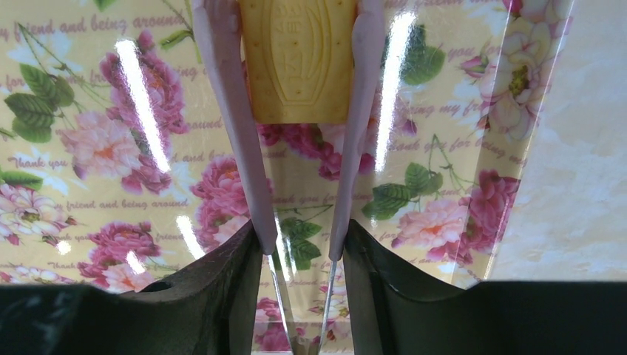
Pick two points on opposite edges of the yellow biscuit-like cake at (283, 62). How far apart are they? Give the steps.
Actual span ≈ 3.4 cm
Edge pixels: (245, 62), (353, 62)
Span in the image = 353 - 245 = 108 px
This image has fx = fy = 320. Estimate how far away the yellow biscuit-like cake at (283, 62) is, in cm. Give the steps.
Distance = focal length * actual span / span in the image = 320 * 3.4 / 108 = 10.1 cm
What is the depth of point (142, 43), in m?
0.109
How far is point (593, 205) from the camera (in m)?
0.141
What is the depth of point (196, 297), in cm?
6.2
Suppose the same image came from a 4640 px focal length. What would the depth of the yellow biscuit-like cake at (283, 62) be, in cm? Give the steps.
Distance = focal length * actual span / span in the image = 4640 * 3.4 / 108 = 146.1 cm
